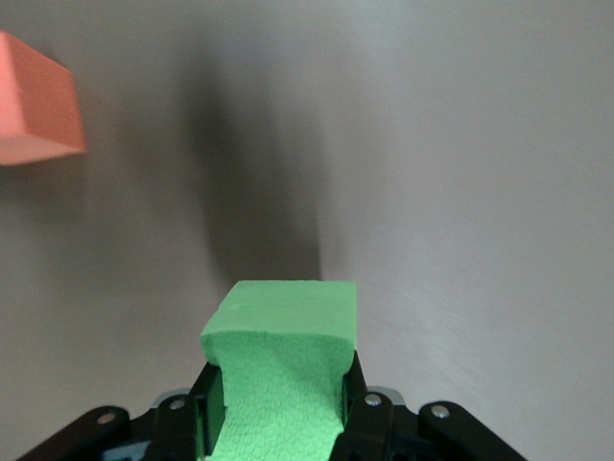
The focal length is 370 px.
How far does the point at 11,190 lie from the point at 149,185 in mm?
108

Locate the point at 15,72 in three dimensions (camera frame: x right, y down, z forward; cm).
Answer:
(-16.8, -9.1, 21.1)

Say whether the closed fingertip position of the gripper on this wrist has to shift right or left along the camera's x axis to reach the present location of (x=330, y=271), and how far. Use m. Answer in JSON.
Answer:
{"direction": "right", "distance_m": 0.025}

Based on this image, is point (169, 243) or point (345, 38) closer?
point (345, 38)

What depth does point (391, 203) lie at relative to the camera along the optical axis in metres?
0.252

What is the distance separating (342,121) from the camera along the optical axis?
250 millimetres

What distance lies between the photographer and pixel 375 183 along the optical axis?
9.90 inches

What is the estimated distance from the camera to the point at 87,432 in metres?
0.100

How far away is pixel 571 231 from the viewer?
244mm

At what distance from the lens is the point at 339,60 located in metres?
0.248

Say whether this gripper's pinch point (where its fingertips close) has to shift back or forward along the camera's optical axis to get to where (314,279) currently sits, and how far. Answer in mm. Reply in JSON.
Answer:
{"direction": "forward", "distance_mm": 96}

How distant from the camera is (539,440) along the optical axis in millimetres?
255

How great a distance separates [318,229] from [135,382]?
0.179m

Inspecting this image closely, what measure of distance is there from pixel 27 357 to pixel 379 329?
266 mm

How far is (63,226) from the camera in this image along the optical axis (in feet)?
0.893

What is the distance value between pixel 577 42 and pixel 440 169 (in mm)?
116

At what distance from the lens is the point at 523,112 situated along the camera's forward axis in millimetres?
242

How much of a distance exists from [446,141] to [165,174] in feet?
0.640

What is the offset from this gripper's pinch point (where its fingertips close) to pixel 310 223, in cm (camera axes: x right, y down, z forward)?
(1.1, -6.6, 9.3)

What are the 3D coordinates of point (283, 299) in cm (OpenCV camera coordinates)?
(-1.1, 2.9, 16.1)

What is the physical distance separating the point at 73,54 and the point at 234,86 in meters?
0.121

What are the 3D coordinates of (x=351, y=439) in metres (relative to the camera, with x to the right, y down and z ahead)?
(0.010, 0.050, 0.090)

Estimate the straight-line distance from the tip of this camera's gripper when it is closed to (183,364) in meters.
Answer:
0.141
